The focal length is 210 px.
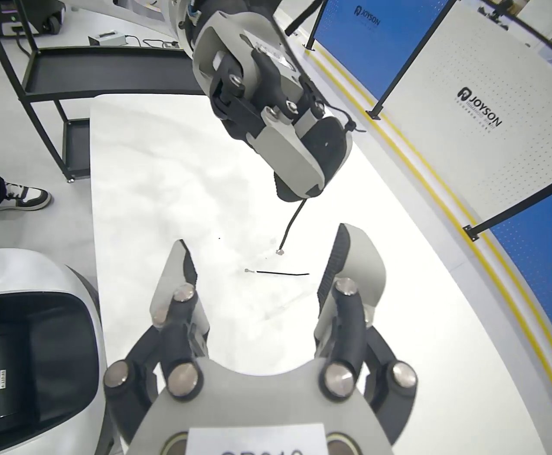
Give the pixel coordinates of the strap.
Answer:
(291, 225)

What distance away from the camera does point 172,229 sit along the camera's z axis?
28.9cm

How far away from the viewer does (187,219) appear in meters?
0.30

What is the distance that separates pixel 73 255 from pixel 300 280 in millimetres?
778

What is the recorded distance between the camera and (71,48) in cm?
57.7

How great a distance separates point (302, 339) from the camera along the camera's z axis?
0.28 meters

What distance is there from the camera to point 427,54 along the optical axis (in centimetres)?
114.7

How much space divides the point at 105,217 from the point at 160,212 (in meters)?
0.06

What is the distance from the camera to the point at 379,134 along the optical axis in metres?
1.54

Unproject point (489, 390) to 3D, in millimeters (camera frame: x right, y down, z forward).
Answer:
(365, 279, 337)

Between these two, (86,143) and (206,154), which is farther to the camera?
(86,143)

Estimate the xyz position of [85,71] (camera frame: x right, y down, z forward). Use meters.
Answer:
(-0.561, -0.458, 0.554)

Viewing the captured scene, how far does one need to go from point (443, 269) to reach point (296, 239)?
327 mm

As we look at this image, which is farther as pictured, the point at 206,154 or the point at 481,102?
the point at 481,102

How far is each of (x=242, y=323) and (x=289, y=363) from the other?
0.251ft

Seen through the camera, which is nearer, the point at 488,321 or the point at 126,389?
the point at 126,389

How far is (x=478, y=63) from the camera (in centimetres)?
98.8

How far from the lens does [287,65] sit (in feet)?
0.46
